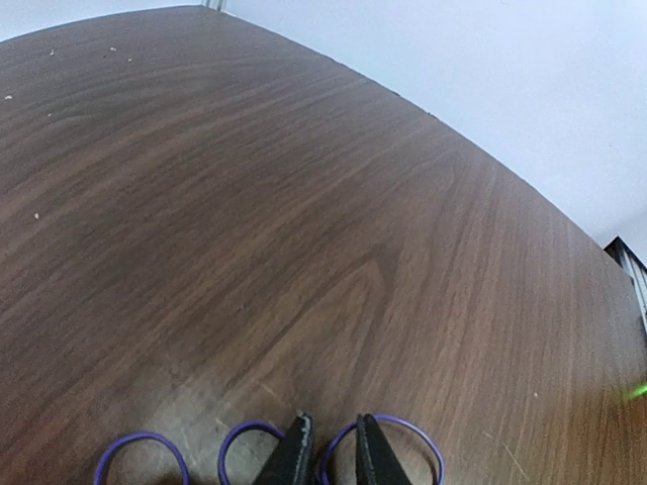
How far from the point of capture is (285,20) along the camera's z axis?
0.407m

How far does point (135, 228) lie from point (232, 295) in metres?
0.051

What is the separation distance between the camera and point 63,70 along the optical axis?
18.2cm

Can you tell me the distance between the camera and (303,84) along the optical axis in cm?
27.9

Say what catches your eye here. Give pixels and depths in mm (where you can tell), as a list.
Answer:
- table (303, 202): 173 mm
- dark blue cable (410, 426)

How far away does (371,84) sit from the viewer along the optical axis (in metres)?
0.344

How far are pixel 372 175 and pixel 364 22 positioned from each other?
0.286 m

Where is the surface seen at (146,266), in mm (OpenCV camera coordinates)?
(-71, 5, 117)

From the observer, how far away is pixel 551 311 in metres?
0.193

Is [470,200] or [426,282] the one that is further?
[470,200]

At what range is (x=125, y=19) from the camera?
283 mm

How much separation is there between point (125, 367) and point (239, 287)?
0.053m

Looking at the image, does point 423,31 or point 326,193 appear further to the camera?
point 423,31

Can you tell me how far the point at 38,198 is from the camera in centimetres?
11.4

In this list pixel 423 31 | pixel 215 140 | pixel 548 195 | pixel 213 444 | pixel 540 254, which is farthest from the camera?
pixel 548 195

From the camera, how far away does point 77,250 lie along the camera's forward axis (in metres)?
0.109

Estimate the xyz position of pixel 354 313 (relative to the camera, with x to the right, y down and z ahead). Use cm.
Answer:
(0.9, 2.5, 13.9)

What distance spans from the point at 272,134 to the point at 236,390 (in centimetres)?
15.8
